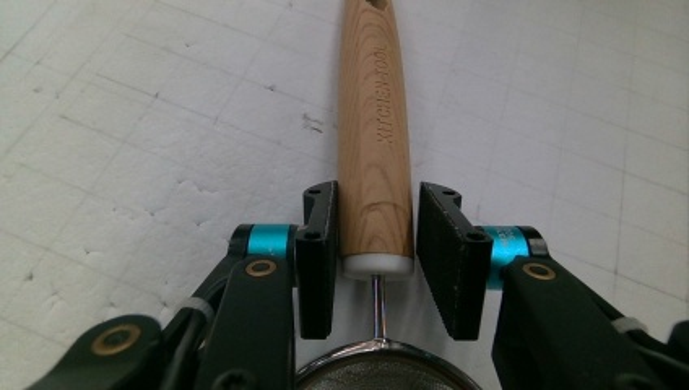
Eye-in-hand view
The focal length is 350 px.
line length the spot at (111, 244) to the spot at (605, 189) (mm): 166
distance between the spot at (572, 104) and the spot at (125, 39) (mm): 174
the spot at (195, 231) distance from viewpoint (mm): 108
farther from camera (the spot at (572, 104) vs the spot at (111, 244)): spot at (572, 104)
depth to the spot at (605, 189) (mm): 126
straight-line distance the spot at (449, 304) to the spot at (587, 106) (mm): 114
